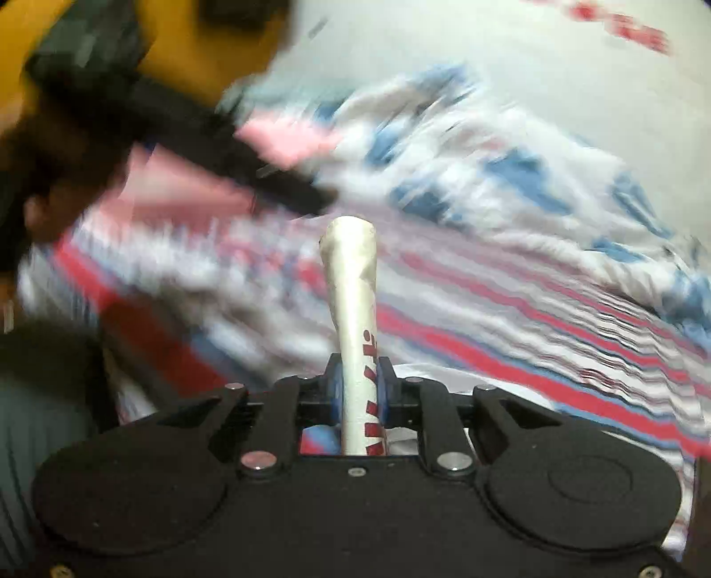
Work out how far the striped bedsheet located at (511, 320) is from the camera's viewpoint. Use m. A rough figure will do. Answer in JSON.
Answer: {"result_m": 0.33}
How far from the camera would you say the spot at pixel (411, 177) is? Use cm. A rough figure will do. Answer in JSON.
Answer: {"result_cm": 73}
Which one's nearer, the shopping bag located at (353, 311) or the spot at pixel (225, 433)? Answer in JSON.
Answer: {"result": "spot at pixel (225, 433)"}
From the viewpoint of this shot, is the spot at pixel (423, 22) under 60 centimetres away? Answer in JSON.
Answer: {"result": false}
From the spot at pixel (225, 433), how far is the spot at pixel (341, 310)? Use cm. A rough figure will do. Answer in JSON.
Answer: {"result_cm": 8}
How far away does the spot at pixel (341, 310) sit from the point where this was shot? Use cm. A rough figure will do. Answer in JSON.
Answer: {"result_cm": 14}
